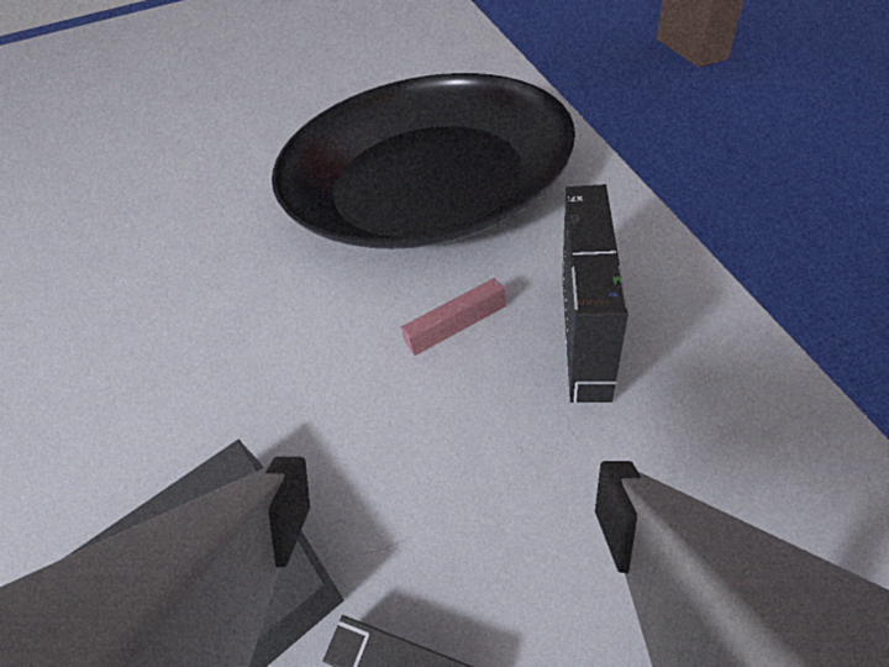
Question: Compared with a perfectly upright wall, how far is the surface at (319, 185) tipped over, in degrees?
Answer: Approximately 64 degrees

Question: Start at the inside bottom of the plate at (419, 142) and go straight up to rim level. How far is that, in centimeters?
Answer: Approximately 2.7 centimeters

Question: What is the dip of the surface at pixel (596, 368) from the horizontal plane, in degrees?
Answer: Approximately 90 degrees

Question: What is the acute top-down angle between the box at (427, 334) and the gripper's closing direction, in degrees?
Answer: Approximately 31 degrees

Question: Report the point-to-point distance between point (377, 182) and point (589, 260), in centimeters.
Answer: Approximately 21.9 centimeters

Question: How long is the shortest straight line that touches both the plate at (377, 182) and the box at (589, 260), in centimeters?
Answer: Approximately 3.9 centimeters

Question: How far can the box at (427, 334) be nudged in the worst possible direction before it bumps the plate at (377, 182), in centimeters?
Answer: Approximately 3.3 centimeters

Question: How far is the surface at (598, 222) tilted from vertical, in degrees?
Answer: Approximately 90 degrees

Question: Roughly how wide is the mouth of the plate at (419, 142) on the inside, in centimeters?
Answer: Approximately 20.6 centimeters

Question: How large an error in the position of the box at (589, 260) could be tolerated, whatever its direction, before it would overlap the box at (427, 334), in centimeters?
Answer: Approximately 3.1 centimeters

